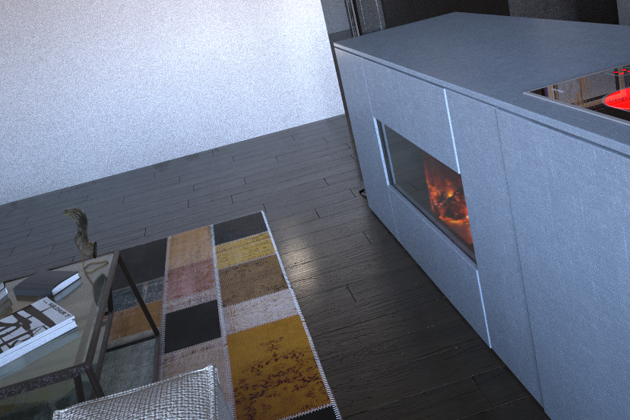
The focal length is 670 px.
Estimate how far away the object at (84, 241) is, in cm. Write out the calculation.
Edges: (73, 208), (96, 271)
Real span ~ 22.4 cm
Span in pixels = sqrt((96 - 73)**2 + (271 - 208)**2) = 67 px
Distance from the camera = focal length * real span / span in pixels = 670 * 22.4 / 67 = 224.0 cm
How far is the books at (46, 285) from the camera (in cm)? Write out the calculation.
Edges: (20, 282), (77, 282)
Real span ~ 18.7 cm
Span in pixels = 77 - 20 = 57 px
Distance from the camera = focal length * real span / span in pixels = 670 * 18.7 / 57 = 219.8 cm
